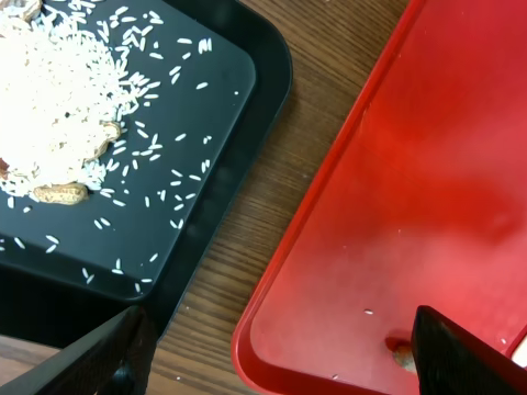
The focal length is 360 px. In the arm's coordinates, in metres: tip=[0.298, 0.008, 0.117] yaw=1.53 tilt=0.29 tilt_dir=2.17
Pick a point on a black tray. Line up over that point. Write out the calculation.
Black tray: at (228, 99)
Going straight down, the gripper lands at: (232, 194)
Offset right in the image ≈ -0.001 m
Offset up in the image ≈ 0.056 m
Image right, in the arm's axes = (cos(yaw), sin(yaw)) = (cos(1.53), sin(1.53)) = (0.041, 0.999)
Image up, in the arm's axes = (-sin(yaw), cos(yaw)) = (-0.999, 0.041)
Move = offset right · image right + offset up · image up = -0.001 · (0.041, 0.999) + 0.056 · (-0.999, 0.041) = (-0.056, 0.001) m
Target = tip + move = (0.298, 0.008) + (-0.056, 0.001) = (0.242, 0.009) m
Length of the move = √((-0.056)² + 0.001²) = 0.056 m
Lined up before the move (within 0.02 m)? 0.056 ≥ 0.02, so no
